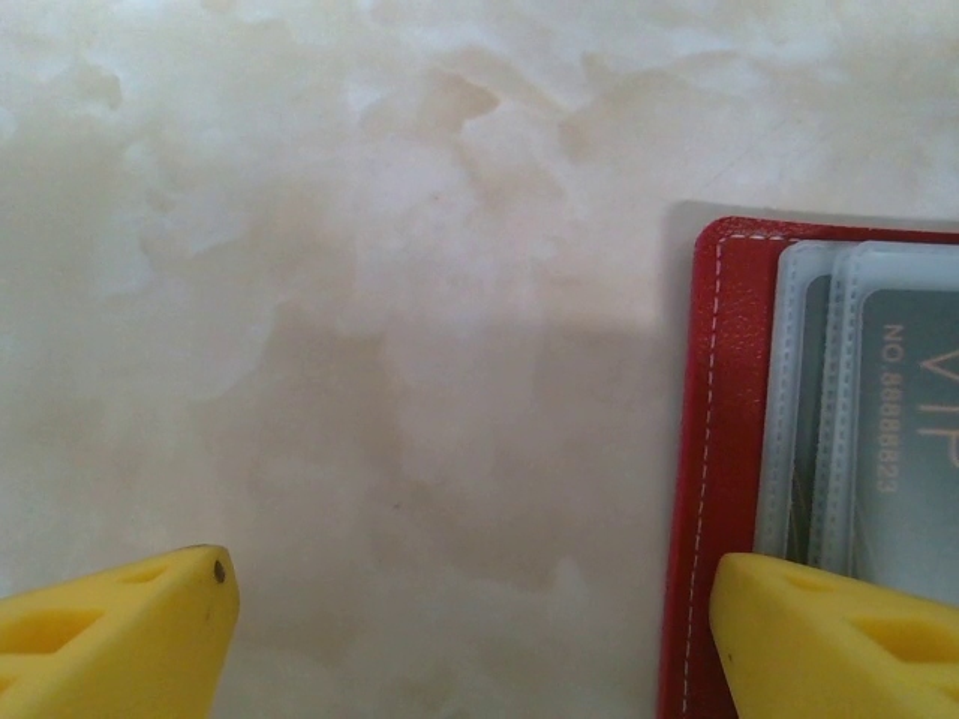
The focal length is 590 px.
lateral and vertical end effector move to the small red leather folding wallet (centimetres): right: 4.3 and up: 4.7
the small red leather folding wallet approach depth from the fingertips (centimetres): 2.4
